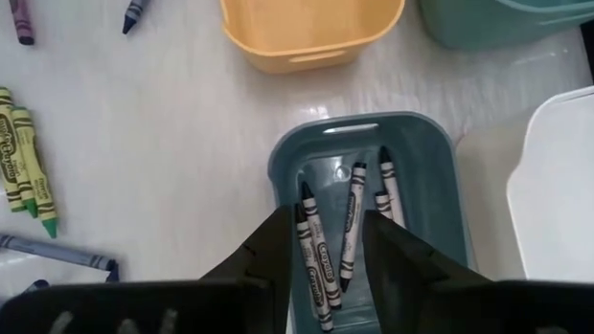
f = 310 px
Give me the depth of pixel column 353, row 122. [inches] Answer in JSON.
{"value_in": 7.0}
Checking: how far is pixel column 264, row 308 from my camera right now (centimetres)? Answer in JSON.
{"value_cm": 5.4}
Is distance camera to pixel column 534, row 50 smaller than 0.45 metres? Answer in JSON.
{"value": true}
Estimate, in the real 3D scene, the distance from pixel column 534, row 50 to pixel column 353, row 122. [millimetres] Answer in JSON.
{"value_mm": 179}
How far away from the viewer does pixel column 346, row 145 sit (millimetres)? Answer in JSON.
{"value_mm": 220}
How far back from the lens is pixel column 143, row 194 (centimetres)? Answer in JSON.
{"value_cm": 22.2}
